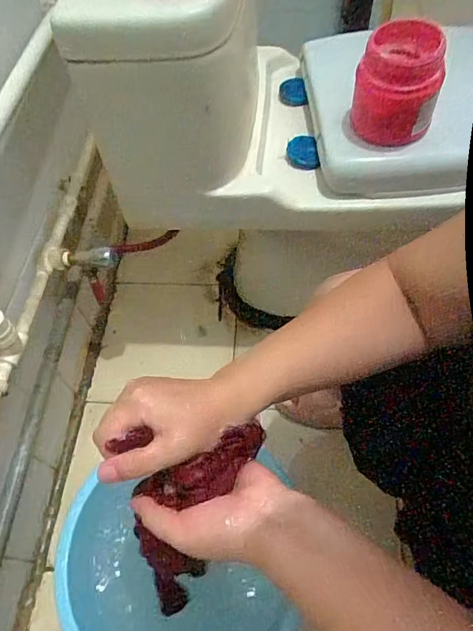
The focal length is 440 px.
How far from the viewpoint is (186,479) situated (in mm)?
347

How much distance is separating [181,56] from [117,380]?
0.661 m

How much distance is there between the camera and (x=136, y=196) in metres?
0.679

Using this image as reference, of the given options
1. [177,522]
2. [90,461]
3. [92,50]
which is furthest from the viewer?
[90,461]

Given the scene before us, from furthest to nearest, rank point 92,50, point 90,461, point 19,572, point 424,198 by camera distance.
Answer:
1. point 90,461
2. point 19,572
3. point 424,198
4. point 92,50

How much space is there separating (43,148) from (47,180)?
7.4 cm

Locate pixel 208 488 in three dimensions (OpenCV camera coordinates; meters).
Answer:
(-0.022, 0.135, 0.346)

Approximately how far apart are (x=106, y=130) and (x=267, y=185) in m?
0.223

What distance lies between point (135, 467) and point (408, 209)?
1.594ft

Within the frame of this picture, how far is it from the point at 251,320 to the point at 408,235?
1.458 ft

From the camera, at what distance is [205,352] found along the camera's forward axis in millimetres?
981

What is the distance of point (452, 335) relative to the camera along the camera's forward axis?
392 millimetres

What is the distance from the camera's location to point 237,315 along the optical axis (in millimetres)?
1003

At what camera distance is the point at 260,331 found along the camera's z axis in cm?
98.9

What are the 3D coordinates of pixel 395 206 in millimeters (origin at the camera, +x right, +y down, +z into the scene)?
(215, -148, 603)

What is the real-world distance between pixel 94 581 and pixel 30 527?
0.191 meters

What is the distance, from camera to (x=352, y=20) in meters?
1.038

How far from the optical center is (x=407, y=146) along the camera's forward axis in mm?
564

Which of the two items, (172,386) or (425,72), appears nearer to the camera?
(172,386)

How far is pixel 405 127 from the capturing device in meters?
0.549

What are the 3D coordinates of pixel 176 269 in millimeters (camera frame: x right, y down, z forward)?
(-146, -112, 1085)

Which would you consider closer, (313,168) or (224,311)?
(313,168)

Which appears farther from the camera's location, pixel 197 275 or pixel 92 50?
pixel 197 275
